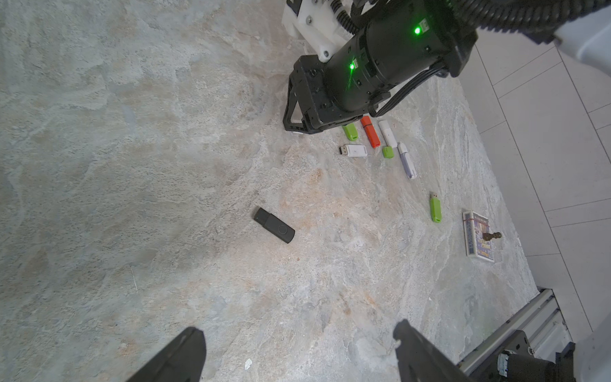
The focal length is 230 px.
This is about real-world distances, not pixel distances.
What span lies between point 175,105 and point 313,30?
0.558 feet

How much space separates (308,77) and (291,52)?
158 mm

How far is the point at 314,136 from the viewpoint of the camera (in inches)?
13.65

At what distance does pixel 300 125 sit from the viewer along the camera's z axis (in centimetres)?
30.9

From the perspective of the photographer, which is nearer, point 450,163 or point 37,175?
point 37,175

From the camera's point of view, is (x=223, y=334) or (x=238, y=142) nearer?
(x=223, y=334)

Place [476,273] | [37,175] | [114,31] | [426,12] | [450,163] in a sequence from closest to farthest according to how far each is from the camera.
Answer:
[426,12] → [37,175] → [114,31] → [476,273] → [450,163]

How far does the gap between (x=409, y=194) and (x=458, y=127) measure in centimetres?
29.9

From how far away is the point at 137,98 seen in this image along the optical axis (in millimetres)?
244

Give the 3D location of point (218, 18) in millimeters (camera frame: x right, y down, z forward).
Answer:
(-119, -217, 321)

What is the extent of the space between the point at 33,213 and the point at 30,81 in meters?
0.12

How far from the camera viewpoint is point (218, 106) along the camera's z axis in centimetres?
28.6

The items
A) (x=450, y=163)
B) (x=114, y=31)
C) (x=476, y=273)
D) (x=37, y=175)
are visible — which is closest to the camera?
(x=37, y=175)

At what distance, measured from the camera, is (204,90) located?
283 mm

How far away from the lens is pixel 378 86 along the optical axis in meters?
0.21

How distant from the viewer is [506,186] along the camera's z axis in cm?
63.8

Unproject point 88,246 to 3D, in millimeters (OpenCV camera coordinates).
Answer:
(-186, 45, 189)

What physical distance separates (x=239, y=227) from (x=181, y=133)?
0.383 ft

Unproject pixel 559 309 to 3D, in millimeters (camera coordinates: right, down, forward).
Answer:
(636, 278, 567)

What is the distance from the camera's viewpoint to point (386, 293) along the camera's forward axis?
0.33 metres

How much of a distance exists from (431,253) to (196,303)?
37.7cm

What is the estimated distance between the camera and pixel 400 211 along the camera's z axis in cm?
39.0
